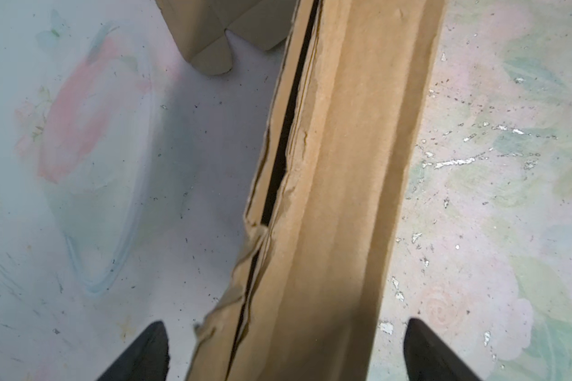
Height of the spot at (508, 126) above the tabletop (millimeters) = 0
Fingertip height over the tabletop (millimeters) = 194
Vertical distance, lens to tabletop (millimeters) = 289
